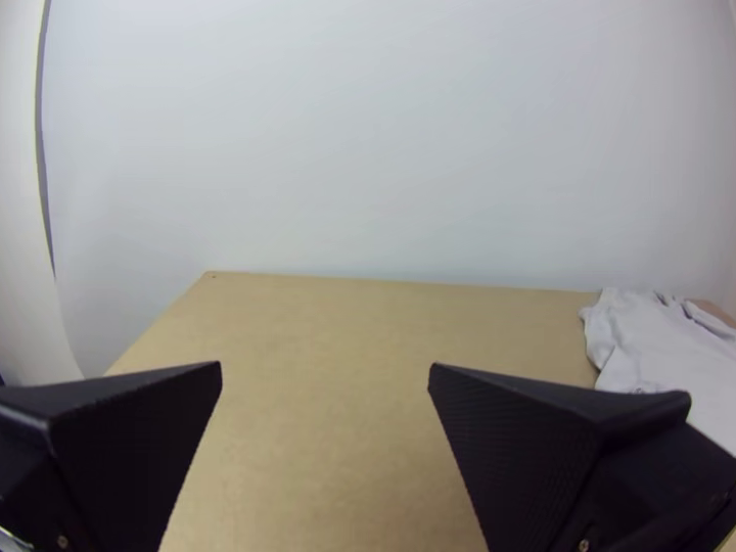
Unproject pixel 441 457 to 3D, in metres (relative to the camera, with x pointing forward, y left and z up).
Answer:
(0.246, -0.060, -0.140)

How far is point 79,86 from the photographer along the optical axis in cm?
43.0

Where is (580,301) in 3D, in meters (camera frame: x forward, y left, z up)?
(0.554, -0.384, -0.043)

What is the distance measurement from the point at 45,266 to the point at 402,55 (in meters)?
0.85

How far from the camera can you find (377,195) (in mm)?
545

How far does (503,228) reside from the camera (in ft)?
1.88

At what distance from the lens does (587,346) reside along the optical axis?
40.4 centimetres

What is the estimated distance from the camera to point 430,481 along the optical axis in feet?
0.73

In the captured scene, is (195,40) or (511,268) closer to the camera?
(195,40)

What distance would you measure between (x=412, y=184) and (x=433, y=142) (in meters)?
0.08

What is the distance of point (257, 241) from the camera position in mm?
559

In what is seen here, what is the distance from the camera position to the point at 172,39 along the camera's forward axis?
42.7 cm

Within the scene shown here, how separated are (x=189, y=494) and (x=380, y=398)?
18.6cm

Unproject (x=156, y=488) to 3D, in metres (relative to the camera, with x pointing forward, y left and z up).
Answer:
(0.058, 0.046, -0.048)

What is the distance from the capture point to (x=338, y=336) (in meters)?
0.41

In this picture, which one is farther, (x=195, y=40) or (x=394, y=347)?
(x=195, y=40)

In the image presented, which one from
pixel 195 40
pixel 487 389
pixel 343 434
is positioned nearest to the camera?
pixel 487 389

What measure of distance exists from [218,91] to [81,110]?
0.30 meters

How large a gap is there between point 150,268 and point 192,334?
0.913 ft

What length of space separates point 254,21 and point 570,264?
701 mm

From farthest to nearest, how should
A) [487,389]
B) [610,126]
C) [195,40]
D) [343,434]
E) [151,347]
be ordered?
[610,126], [195,40], [151,347], [343,434], [487,389]

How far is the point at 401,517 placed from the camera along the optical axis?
193 mm

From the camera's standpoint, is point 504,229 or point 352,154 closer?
point 352,154
